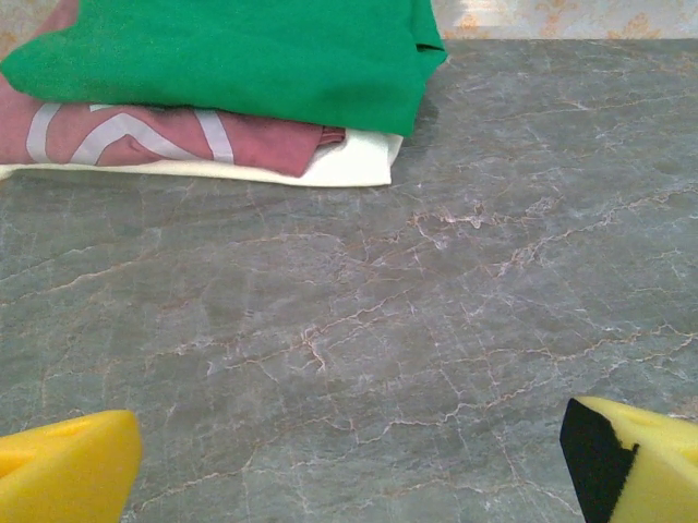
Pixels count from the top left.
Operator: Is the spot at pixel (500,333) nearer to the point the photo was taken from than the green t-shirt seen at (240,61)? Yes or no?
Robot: yes
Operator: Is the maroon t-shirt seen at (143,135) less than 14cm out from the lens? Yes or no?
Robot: no
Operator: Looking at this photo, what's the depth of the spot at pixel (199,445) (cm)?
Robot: It's roughly 16.5cm from the lens.
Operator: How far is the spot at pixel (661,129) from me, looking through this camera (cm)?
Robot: The depth is 26.7cm.
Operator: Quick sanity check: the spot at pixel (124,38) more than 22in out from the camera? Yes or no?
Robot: no
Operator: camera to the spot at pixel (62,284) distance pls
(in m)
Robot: About 0.220m.
